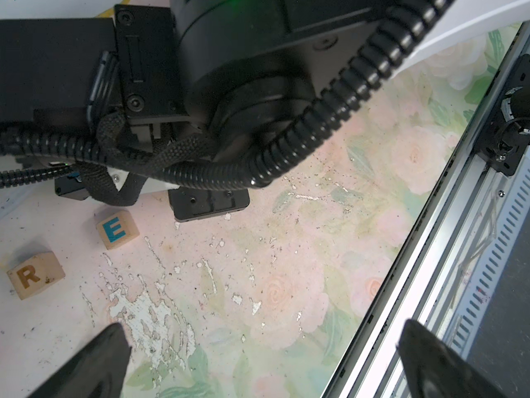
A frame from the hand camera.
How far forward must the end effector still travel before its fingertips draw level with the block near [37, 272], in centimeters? 13.7 cm.
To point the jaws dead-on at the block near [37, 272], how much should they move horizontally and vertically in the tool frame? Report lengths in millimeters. Left by 219 mm / down by 121 mm.
